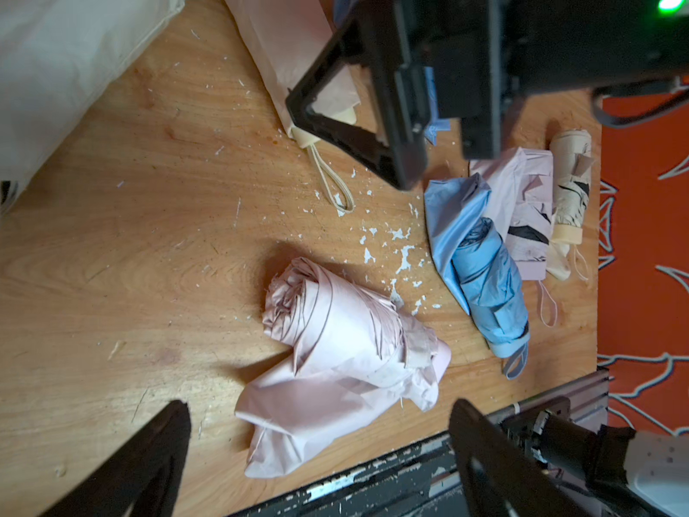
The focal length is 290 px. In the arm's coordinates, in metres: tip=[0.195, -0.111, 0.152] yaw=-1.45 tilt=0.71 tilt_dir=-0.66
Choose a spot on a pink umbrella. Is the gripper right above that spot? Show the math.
Pink umbrella: at (330, 322)
Going straight down, the gripper lands at: (221, 326)
Gap right in the picture ≈ 0.062 m
Gap up in the picture ≈ 0.006 m
Picture right, in the arm's axes = (cos(yaw), sin(yaw)) = (cos(-1.45), sin(-1.45)) = (0.121, -0.993)
Picture up, in the arm's axes = (-sin(yaw), cos(yaw)) = (0.993, 0.121)
Move = gap right × picture right + gap up × picture up = 0.062 × (0.121, -0.993) + 0.006 × (0.993, 0.121) = (0.013, -0.061) m
New position = tip + move = (0.195, -0.111) + (0.013, -0.061) = (0.208, -0.172) m
Length of the move = √(0.013² + (-0.061)²) = 0.062 m
Lined up (within 0.02 m)? 0.062 ≥ 0.02, so no
